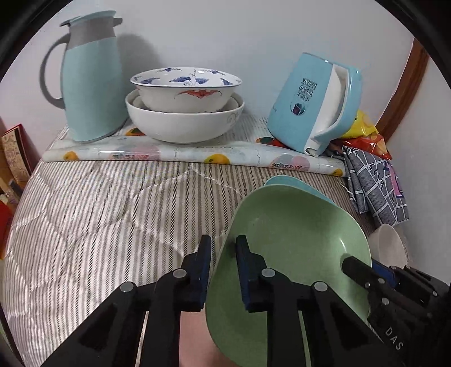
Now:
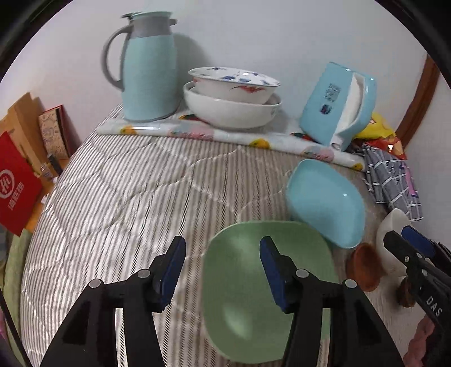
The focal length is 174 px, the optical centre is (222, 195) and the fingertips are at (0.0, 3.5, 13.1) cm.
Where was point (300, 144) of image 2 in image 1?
[267, 154]
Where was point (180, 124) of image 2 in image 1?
[125, 143]
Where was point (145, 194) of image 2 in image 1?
[87, 238]
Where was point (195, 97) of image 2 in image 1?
[137, 111]
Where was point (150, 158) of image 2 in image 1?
[92, 191]
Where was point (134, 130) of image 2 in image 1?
[77, 155]
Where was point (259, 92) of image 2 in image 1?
[214, 96]
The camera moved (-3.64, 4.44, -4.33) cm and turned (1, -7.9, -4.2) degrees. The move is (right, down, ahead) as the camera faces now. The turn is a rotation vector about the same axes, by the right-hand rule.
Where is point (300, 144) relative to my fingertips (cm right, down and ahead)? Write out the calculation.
Match in image 1: (267, 154)
Lens distortion: too large to triangulate
Estimated depth ≈ 29.2 cm
Right of the camera ≈ 14.7 cm
Down from the camera ≈ -9.7 cm
Offset = (right, down, depth) − fingertips = (14.7, -9.7, 29.2) − (0.0, 3.5, 13.1) = (14.7, -13.2, 16.1) cm
Between the fingers? no
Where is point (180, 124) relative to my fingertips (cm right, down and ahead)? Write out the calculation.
Match in image 1: (125, 143)
Lens distortion: too large to triangulate
Estimated depth ≈ 28.4 cm
Right of the camera ≈ -7.5 cm
Down from the camera ≈ -12.6 cm
Offset = (right, down, depth) − fingertips = (-7.5, -12.6, 28.4) − (0.0, 3.5, 13.1) = (-7.5, -16.1, 15.3) cm
Between the fingers? no
